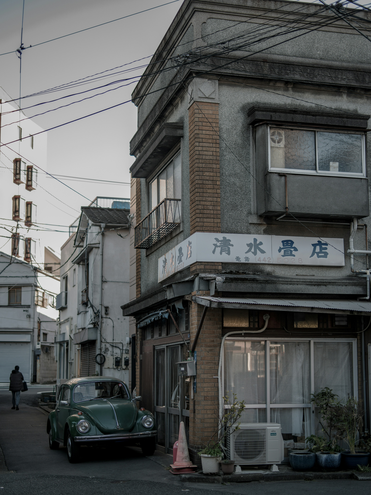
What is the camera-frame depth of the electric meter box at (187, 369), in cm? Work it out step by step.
Edge pixels: (177, 368), (195, 368)
Actual size parallel to the image plane ≈ 34.4 cm
Size in the image = 195 − 177 = 18 px
Focal length ≈ 540 px
Depth = focal length × actual size ÷ size in the image = 540 × 34.4 ÷ 18 = 1032.0 cm
